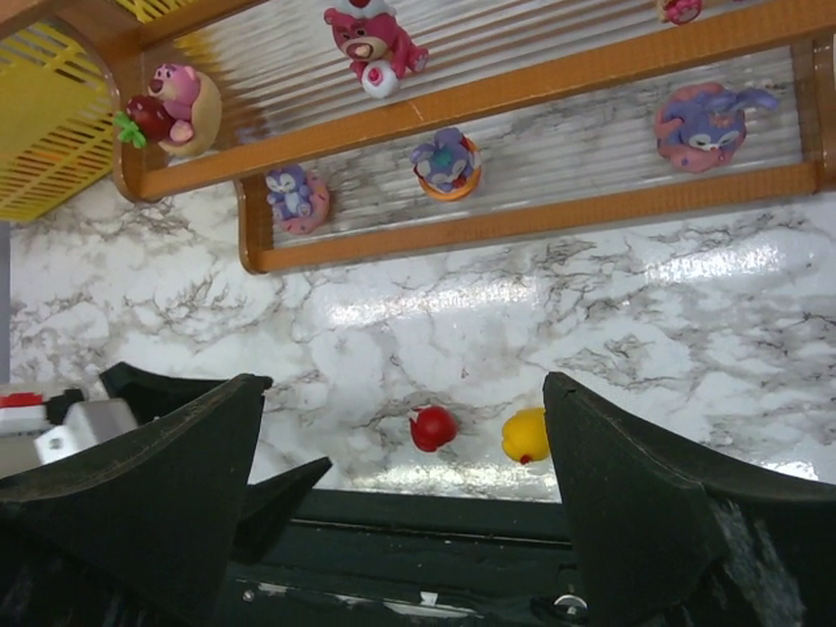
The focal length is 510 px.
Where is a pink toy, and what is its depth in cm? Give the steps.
Pixel: (370, 38)
Edges: (349, 58), (396, 22)
Size in pixels = √((396 − 349)² + (58 − 22)²) = 59 px
True size ≈ 3.2 cm
Depth = focal length × true size ÷ size in pixels = 510 × 3.2 ÷ 59 = 27.7 cm
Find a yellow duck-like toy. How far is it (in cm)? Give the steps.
Pixel: (524, 431)
Edges: (520, 411), (527, 462)
Size in pixels = √((527 − 520)² + (462 − 411)²) = 51 px
True size ≈ 3.9 cm
Depth = focal length × true size ÷ size in pixels = 510 × 3.9 ÷ 51 = 39.0 cm
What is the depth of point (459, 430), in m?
0.45
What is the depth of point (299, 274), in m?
0.53
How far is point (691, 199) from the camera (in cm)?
36.8
